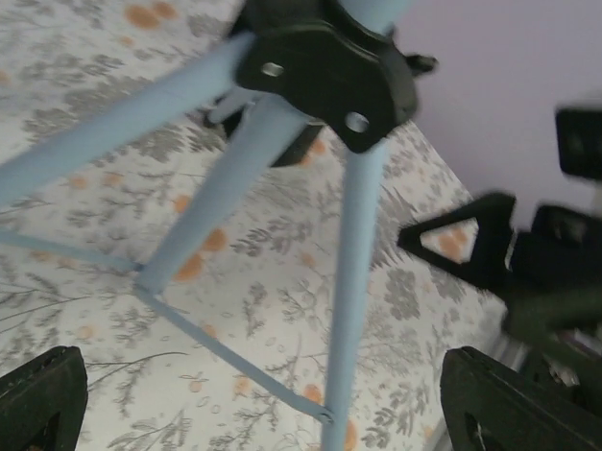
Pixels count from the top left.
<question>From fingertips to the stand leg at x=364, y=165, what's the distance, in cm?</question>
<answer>8 centimeters.</answer>
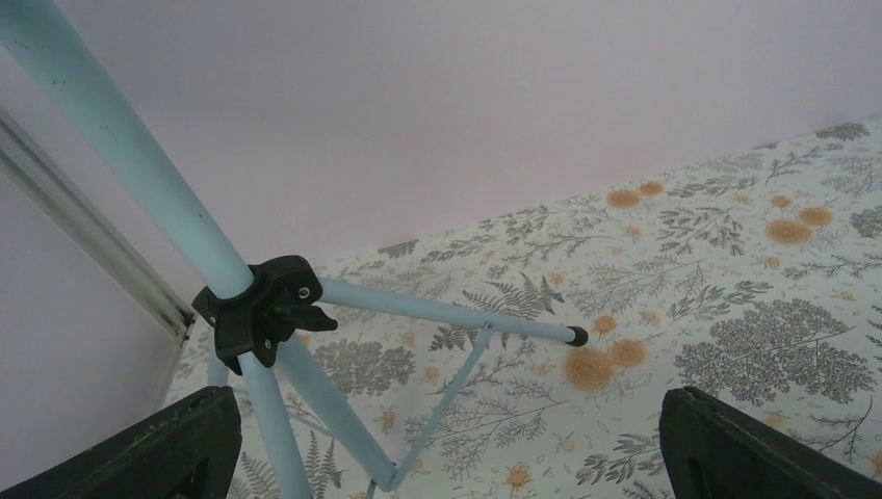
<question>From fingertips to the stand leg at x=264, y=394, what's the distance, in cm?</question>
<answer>14 centimeters.</answer>
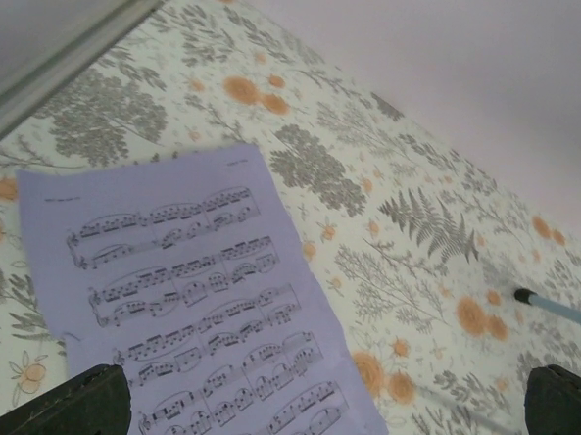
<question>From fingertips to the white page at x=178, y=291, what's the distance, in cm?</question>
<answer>26 centimeters.</answer>
